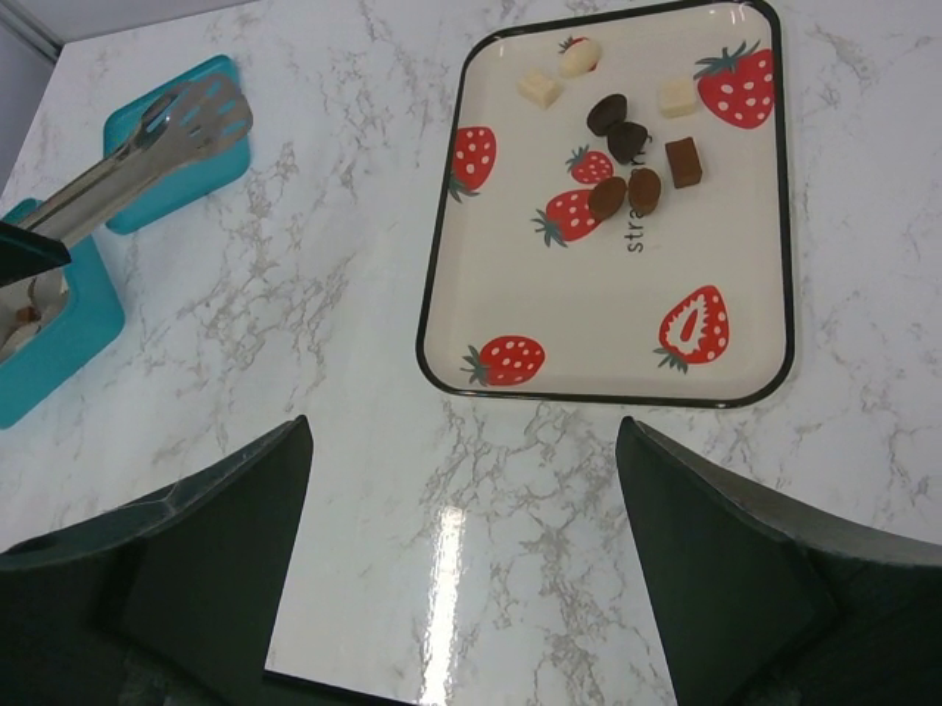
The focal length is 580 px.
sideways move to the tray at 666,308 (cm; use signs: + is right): +14.7
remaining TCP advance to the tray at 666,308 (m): 0.213
